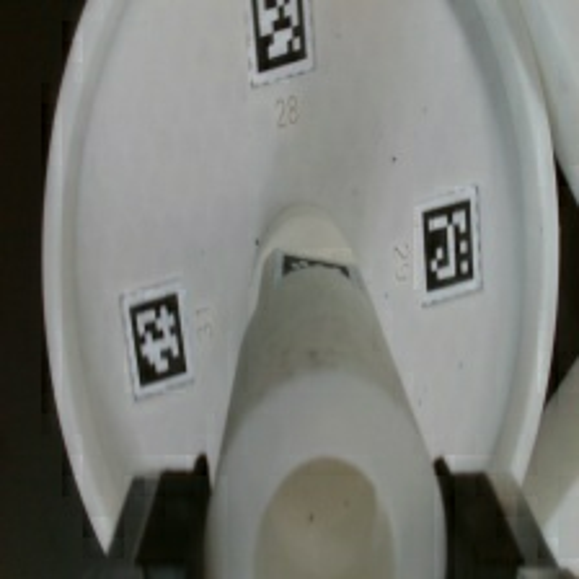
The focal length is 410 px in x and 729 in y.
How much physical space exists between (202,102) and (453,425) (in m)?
0.131

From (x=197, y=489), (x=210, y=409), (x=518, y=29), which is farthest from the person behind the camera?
(x=210, y=409)

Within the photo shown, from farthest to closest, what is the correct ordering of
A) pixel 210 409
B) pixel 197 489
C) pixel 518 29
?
pixel 210 409, pixel 518 29, pixel 197 489

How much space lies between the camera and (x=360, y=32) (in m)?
0.161

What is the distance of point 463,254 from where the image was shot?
17.1 cm

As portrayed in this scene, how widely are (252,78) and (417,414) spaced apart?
10.6 centimetres

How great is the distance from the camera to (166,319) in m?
0.171

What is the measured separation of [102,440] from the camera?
0.170 m

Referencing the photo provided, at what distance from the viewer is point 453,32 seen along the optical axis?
0.527 ft

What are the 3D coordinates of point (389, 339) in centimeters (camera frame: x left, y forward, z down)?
(-4.1, 17.4, 1.3)

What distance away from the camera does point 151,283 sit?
6.66 inches

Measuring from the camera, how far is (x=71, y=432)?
0.163m

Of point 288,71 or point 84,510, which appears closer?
point 288,71

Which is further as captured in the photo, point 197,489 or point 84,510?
point 84,510

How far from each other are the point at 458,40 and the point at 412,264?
5.3cm

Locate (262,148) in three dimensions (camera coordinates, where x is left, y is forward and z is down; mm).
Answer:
(13, 165, -31)

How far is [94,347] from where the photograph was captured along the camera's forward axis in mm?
172

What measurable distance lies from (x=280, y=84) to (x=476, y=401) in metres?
0.113

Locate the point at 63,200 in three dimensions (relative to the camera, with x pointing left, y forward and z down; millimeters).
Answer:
(91, 162, -19)

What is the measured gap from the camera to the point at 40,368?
17.5 centimetres

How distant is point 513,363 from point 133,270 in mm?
160

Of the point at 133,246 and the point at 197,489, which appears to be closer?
the point at 197,489

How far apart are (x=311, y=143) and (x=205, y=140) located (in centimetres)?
4.3
